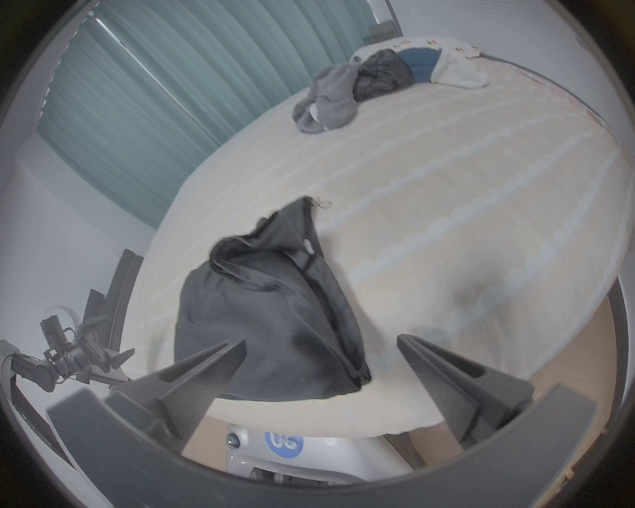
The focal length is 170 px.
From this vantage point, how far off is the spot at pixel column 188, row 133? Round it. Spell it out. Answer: Forty-four inches
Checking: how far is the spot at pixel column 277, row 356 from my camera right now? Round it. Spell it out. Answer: Five inches
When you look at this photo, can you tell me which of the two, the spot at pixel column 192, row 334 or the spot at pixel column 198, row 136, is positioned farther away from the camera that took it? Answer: The spot at pixel column 198, row 136
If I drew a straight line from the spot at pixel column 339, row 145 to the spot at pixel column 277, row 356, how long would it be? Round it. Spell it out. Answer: Thirteen inches
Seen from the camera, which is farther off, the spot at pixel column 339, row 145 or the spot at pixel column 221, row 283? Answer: The spot at pixel column 339, row 145
